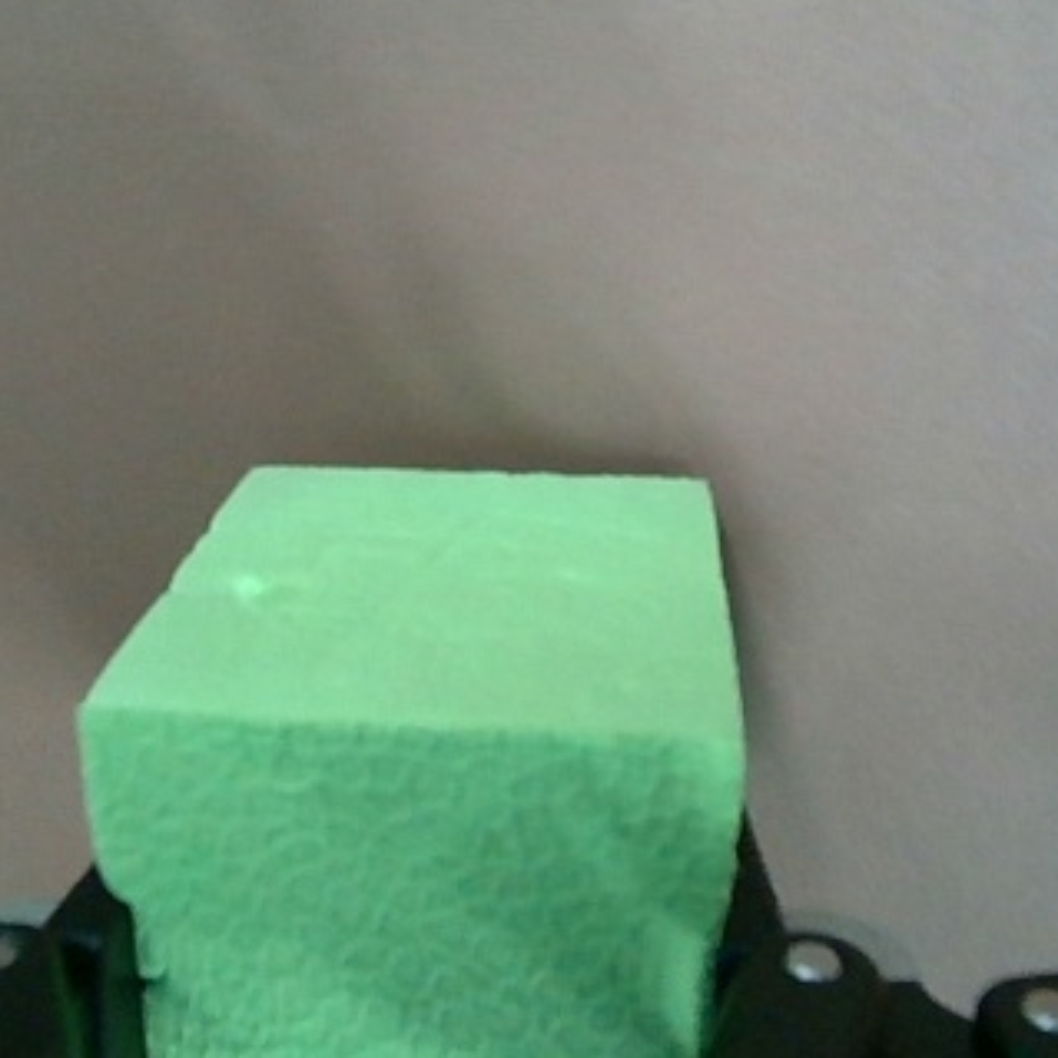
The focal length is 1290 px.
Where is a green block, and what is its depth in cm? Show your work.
Position in the image: (419, 747)
Edges: (94, 822), (737, 822)
Size in pixels = 737 − 94 = 643 px
True size ≈ 5.9 cm
Distance = focal length × true size ÷ size in pixels = 1290 × 5.9 ÷ 643 = 11.8 cm
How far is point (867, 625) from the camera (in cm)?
17.0
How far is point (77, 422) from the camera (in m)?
0.182
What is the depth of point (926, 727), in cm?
17.2
